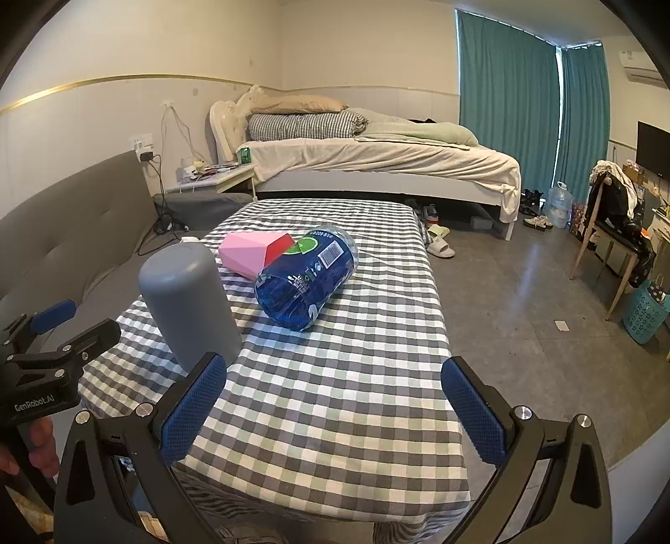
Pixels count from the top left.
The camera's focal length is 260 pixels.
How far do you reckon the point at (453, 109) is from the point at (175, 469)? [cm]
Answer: 334.9 cm.
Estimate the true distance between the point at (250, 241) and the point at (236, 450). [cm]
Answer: 22.0 cm.
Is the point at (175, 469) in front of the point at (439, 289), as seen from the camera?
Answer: Yep.
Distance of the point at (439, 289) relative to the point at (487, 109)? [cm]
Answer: 265.9 cm.
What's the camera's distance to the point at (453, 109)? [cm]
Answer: 225.7 cm.
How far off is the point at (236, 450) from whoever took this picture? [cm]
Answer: 14.3 cm.
